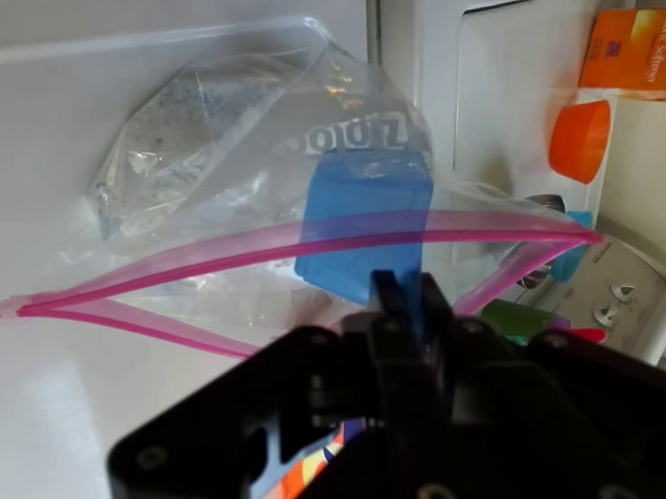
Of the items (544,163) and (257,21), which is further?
(544,163)

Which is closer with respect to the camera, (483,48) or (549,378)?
(549,378)

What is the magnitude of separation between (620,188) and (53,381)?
1.096 meters

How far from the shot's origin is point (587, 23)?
0.743 metres

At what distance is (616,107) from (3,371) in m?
1.099

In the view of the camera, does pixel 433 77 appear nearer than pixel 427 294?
No

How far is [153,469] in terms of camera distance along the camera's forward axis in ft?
0.261

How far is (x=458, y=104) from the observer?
0.535 meters

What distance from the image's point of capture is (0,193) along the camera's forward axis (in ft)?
0.769

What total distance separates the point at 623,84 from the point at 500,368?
0.770 meters

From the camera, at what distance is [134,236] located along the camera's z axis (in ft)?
0.928

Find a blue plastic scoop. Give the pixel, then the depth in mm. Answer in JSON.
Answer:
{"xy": [354, 266], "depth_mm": 184}

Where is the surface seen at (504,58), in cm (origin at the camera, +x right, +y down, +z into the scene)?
(19.1, -21.5, 58.3)

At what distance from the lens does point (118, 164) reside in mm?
270

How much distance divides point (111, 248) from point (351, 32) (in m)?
0.235

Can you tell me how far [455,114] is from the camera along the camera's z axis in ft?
1.754

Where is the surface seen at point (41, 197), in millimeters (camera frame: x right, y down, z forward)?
(-147, -26, 249)

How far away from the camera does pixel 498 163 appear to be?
2.089 ft
